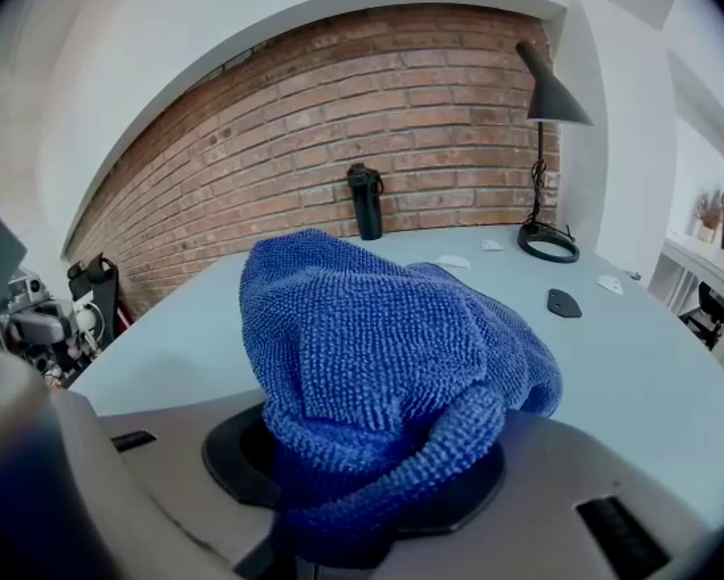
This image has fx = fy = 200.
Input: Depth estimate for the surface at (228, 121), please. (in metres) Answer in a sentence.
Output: From where the picture was taken, the surface at (228, 121) is about 0.463 m away.
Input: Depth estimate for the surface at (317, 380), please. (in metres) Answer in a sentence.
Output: From where the picture was taken, the surface at (317, 380) is about 0.053 m away.
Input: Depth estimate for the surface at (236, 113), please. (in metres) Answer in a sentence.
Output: From where the picture was taken, the surface at (236, 113) is about 0.448 m away.
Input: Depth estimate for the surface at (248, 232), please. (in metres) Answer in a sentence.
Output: From where the picture was taken, the surface at (248, 232) is about 0.682 m away.
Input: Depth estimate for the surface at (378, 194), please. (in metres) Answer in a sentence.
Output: From where the picture was taken, the surface at (378, 194) is about 0.503 m away.
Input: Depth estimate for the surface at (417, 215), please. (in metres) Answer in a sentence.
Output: From where the picture was taken, the surface at (417, 215) is about 0.570 m away.
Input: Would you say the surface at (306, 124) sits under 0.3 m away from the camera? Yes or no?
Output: no
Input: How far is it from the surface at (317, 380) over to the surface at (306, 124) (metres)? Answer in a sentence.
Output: The segment joining the surface at (317, 380) and the surface at (306, 124) has a length of 0.669 m.
